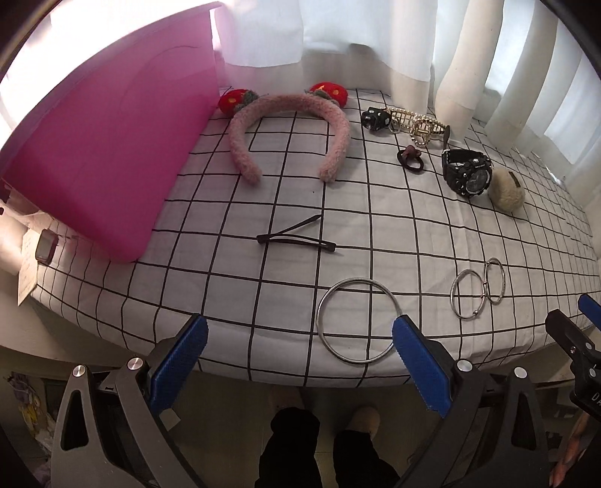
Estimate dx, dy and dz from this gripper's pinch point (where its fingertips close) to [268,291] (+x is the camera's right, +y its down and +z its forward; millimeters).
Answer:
(-26, -1, 57)

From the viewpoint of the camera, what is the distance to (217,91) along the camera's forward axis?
280mm

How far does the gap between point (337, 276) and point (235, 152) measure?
16.6 centimetres

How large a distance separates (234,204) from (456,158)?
28.1cm

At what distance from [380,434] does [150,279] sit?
0.99 m

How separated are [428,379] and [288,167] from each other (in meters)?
0.23

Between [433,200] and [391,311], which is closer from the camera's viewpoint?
[391,311]

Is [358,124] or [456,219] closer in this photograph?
[456,219]

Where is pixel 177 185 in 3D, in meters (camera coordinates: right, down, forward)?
(-0.146, -0.078, 0.237)

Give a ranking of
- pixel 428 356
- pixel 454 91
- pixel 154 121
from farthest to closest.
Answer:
pixel 454 91 > pixel 154 121 > pixel 428 356

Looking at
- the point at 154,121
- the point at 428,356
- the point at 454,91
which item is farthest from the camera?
the point at 454,91

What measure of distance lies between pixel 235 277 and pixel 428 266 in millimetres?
176

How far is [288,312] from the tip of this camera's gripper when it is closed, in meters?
0.05

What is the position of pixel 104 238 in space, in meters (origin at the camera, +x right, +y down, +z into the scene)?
(-0.166, -0.011, 0.142)

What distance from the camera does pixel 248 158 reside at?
0.719 ft

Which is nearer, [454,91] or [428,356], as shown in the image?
[428,356]

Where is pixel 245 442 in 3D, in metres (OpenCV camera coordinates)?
(-0.226, 0.779, 0.680)

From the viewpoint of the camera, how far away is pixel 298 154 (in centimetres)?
25.1

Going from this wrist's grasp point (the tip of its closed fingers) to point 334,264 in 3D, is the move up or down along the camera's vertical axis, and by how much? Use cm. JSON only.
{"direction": "up", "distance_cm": 2.4}

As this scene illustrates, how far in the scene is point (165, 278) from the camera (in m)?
0.19

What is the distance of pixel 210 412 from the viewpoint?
2.402 feet

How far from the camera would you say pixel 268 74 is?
0.850 ft

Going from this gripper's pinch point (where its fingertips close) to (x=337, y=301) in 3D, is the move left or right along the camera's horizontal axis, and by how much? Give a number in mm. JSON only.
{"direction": "right", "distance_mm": 30}

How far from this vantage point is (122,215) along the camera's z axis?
6.16 inches

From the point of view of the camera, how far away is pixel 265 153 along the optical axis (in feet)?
0.83

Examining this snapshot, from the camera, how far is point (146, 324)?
17.3 centimetres

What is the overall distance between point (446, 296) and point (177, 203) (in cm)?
29.3
